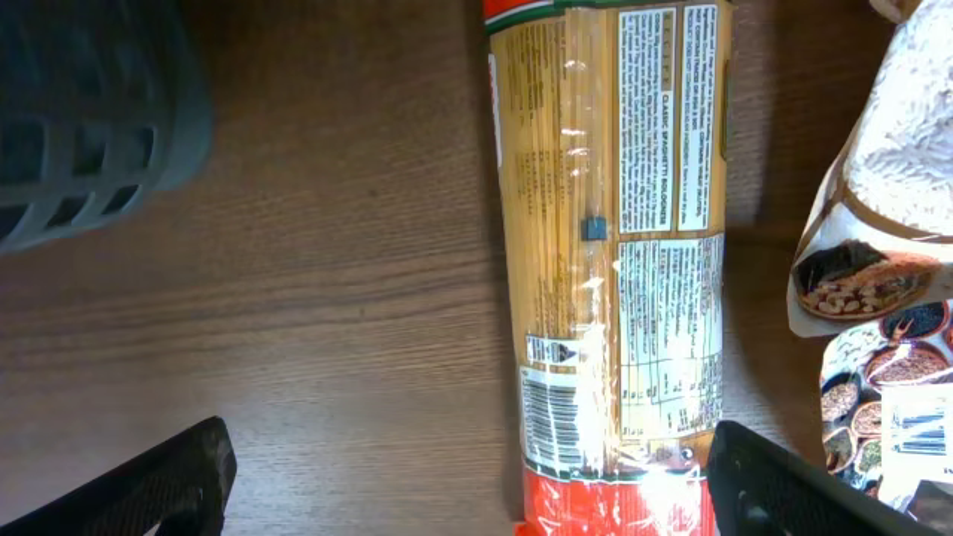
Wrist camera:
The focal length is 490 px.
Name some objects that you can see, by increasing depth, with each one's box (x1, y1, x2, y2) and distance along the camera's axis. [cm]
- spice packet: [820, 301, 953, 532], 16.2 cm
- spaghetti package: [788, 0, 953, 336], 16.3 cm
- spaghetti package: [484, 0, 733, 536], 16.6 cm
- gray plastic basket: [0, 0, 213, 253], 16.8 cm

